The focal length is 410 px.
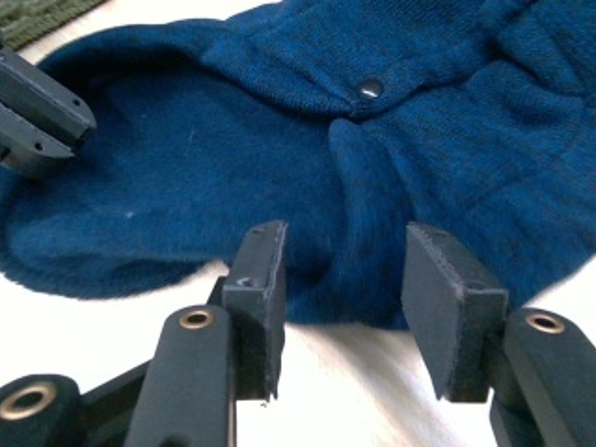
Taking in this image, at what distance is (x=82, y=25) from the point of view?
10.40 inches

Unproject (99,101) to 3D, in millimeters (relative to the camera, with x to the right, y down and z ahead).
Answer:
(-95, -59, 196)

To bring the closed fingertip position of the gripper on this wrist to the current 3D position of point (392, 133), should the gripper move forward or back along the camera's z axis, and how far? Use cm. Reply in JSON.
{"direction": "forward", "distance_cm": 3.1}

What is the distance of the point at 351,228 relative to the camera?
0.363ft

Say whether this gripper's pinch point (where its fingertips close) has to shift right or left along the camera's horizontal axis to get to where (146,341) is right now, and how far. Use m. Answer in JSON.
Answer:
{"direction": "left", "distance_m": 0.062}

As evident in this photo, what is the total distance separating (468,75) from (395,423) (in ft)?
0.428

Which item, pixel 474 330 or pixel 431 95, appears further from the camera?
pixel 431 95

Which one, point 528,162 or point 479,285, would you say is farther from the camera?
point 528,162

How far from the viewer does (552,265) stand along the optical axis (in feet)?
0.348

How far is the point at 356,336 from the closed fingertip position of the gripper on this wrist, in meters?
0.035

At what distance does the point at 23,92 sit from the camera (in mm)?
156

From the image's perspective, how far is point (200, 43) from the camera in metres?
0.180

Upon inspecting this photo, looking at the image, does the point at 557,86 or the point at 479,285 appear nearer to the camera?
the point at 479,285

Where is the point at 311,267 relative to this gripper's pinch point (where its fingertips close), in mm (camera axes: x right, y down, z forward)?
(-7, 6, 2)

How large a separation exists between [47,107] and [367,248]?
13.9cm

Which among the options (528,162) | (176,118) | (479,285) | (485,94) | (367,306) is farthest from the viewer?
(176,118)

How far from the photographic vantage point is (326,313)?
4.35 inches

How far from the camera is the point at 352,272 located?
0.104 meters

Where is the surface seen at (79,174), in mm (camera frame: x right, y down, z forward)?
(-93, -21, 174)

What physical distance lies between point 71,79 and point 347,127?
14.3 centimetres

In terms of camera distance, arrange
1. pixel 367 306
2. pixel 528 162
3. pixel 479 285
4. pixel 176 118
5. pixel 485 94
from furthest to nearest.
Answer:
pixel 176 118
pixel 485 94
pixel 528 162
pixel 367 306
pixel 479 285

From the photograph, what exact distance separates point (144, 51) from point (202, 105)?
38 mm

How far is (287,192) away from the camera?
14.0cm

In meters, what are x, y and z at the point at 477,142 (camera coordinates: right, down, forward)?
(0.061, -0.028, 0.136)

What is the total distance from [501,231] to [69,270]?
0.141 m

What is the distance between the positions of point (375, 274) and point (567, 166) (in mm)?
75

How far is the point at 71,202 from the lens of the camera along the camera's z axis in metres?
0.166
